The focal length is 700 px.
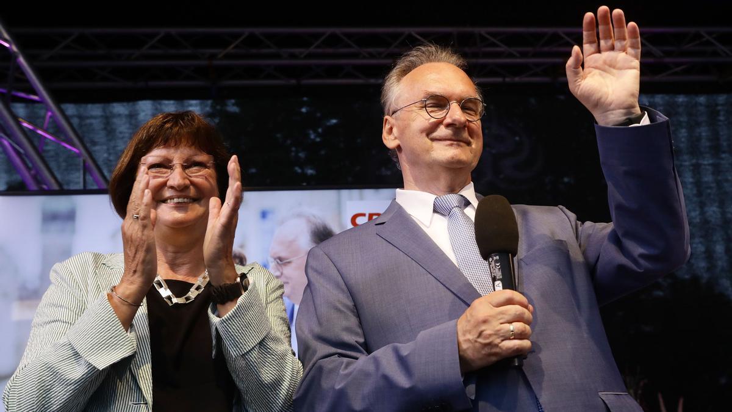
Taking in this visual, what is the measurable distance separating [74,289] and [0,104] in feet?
10.2

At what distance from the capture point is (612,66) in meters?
1.87

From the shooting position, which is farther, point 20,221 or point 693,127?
point 693,127

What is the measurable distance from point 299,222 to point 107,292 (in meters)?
2.05

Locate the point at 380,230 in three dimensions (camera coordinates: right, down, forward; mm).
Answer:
(44, 72, 2061)

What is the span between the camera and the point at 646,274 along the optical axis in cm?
189

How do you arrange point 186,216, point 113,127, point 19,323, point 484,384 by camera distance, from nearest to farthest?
1. point 484,384
2. point 186,216
3. point 19,323
4. point 113,127

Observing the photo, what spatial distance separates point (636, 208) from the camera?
1791 millimetres

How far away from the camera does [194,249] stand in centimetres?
220

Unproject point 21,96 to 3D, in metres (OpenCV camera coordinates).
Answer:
(-2.57, -0.82, 5.20)

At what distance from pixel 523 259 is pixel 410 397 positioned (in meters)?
0.53

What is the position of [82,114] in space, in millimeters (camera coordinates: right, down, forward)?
(-2254, -726, 5531)

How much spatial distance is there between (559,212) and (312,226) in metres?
1.97

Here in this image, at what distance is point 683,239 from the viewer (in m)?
1.82

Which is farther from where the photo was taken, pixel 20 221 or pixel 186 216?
pixel 20 221

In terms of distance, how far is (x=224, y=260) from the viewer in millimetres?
1905

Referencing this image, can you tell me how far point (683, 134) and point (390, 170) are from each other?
98.3 inches

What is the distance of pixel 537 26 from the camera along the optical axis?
554cm

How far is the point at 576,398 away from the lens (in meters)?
1.68

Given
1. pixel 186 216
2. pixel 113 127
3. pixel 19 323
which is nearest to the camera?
pixel 186 216

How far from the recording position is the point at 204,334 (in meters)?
1.98

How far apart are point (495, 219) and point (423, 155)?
510mm
